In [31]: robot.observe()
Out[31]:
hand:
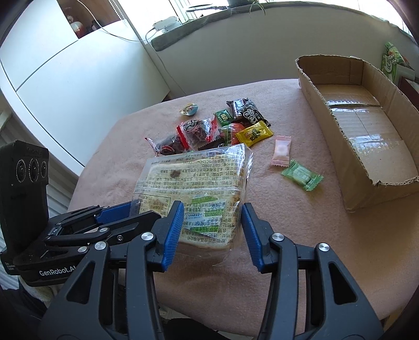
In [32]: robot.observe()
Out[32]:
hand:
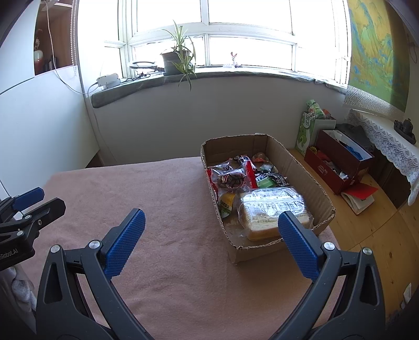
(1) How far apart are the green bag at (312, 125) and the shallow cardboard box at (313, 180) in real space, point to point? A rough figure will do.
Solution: 0.65 m.
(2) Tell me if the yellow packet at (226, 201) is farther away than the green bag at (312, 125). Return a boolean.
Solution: False
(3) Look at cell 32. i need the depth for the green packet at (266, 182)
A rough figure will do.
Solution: 0.29 m.
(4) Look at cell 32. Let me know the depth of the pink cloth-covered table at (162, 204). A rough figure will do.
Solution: 0.30 m.
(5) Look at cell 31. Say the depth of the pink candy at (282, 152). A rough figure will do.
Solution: 0.19 m.
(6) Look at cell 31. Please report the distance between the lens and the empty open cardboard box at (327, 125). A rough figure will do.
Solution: 0.14 m.
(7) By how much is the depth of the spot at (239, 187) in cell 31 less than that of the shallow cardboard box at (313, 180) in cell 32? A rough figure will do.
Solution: 0.12 m.
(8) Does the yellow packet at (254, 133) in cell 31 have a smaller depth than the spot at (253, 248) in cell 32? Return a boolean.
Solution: False
